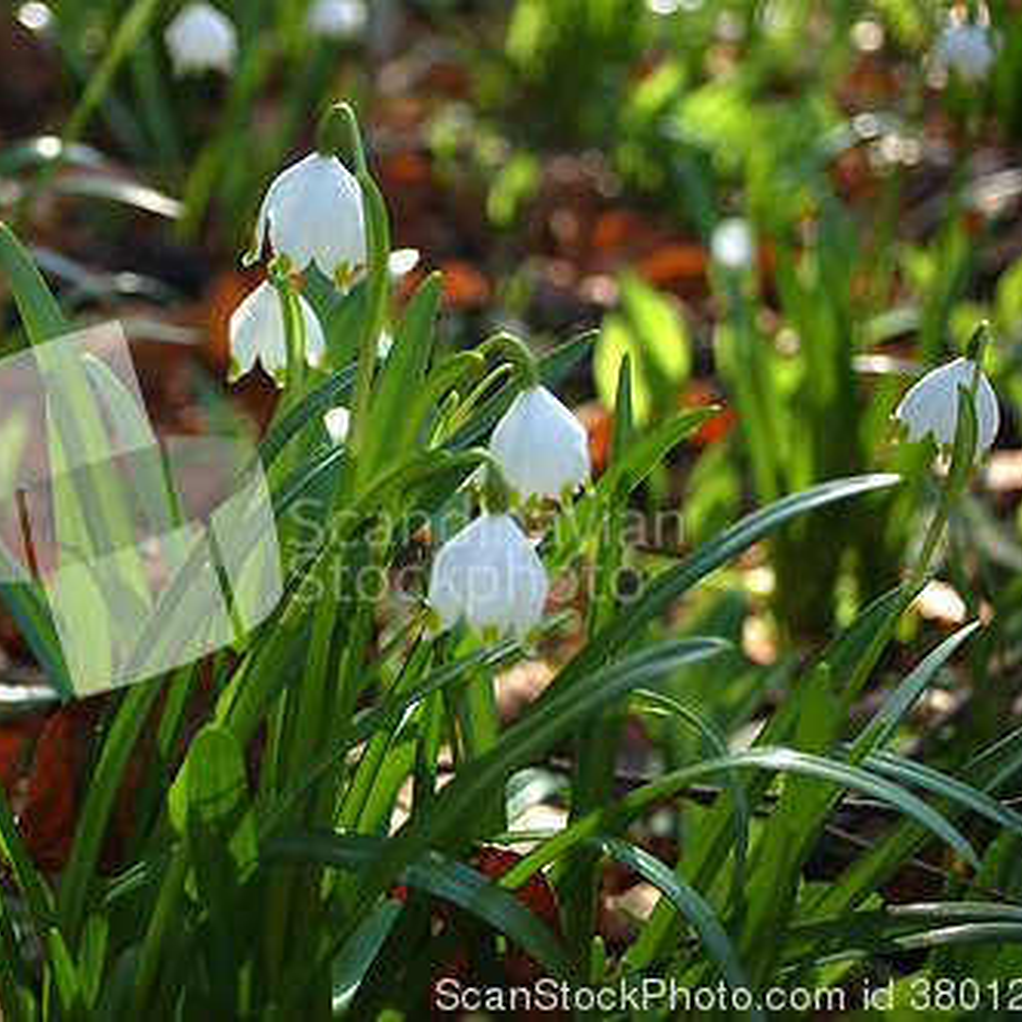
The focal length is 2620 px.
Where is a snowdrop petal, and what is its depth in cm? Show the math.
Location: (315, 220)
Edge pixels: (300, 161), (340, 287)
Span in the image = √((340 − 300)² + (287 − 161)²) = 132 px
Real span ≈ 2.2 cm
Depth = focal length × real span / span in the image = 2620 × 2.2 / 132 = 43.7 cm
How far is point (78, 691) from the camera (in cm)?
48.6
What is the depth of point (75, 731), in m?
0.492
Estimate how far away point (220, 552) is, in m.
0.441
